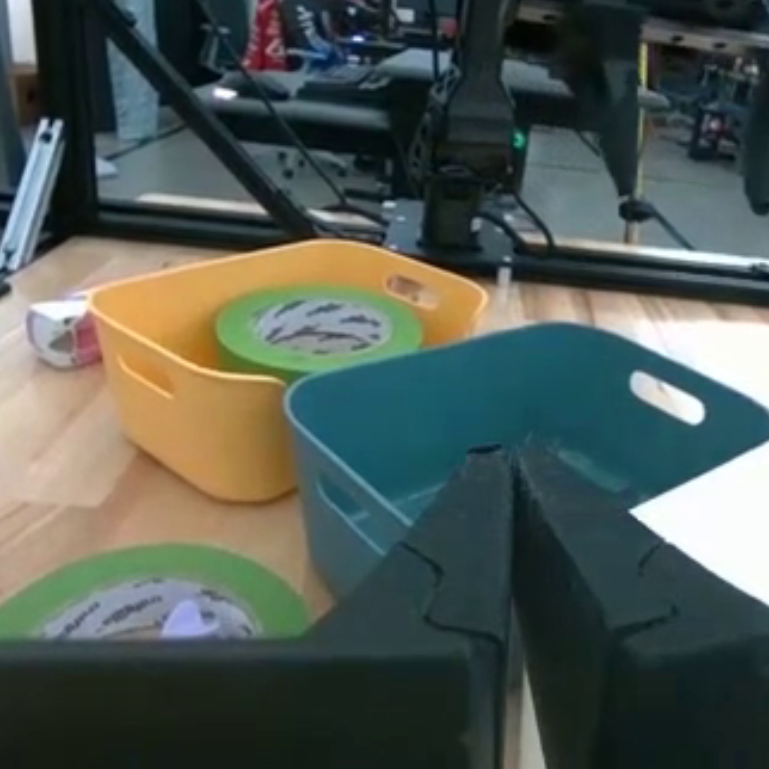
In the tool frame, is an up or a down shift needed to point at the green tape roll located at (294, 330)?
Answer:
down
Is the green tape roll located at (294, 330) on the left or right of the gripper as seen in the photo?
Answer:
left
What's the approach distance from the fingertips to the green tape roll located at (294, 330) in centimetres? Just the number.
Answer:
31.2
